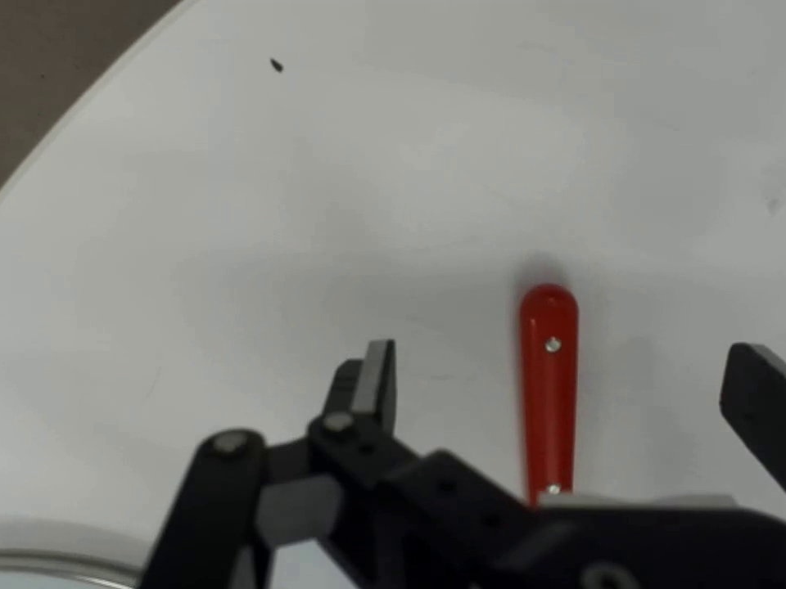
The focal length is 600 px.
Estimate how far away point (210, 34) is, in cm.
15.5
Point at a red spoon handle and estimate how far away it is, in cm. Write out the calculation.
Pixel: (548, 315)
Opposite edges: (519, 394), (576, 392)
Apparent span = sqrt((576 - 519)^2 + (394 - 392)^2) = 57 px
True span ≈ 1.8 cm
Depth = focal length * true span / apparent span = 600 * 1.8 / 57 = 18.9 cm
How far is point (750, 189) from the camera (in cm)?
17.8
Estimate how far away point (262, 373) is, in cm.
18.4
